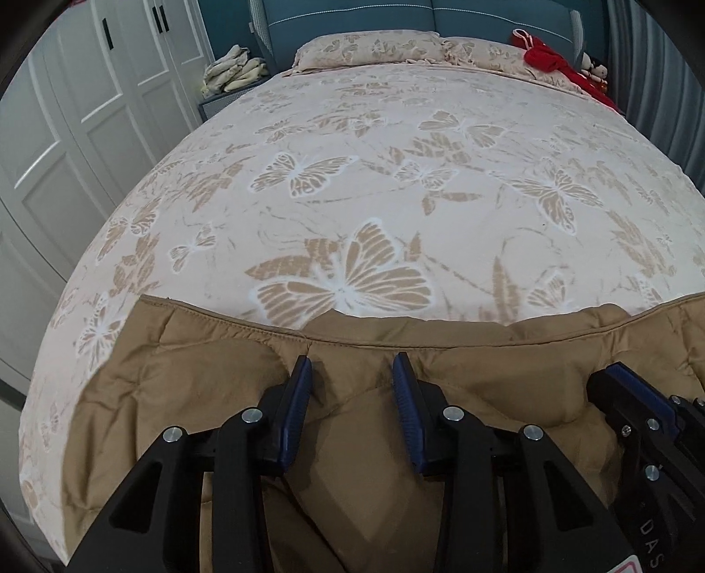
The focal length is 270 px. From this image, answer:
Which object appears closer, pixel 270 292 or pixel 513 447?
pixel 513 447

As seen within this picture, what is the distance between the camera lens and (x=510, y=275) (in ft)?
0.611

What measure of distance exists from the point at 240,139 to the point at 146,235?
26.4 centimetres

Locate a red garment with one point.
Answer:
(546, 57)

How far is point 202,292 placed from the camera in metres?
0.214

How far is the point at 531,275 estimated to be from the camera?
0.183 m

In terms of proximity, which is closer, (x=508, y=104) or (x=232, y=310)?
(x=232, y=310)

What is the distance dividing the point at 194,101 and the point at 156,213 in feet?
4.923

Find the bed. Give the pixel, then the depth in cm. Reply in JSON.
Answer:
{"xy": [396, 176], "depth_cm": 27.7}

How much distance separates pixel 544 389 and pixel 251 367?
0.449 ft

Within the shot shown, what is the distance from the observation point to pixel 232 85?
3.571 ft

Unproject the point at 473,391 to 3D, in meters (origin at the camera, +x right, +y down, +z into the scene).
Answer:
(0.051, 0.041, 0.105)

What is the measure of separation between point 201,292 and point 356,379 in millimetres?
170

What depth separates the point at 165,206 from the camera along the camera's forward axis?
1.053 ft

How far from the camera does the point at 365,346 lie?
0.134 meters

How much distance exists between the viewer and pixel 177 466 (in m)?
0.049

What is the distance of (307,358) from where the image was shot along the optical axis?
115mm

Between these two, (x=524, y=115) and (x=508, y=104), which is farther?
(x=508, y=104)

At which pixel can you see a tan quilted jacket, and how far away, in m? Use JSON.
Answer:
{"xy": [463, 396], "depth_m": 0.103}

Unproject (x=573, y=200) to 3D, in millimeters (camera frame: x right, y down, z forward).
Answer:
(258, -112, 229)
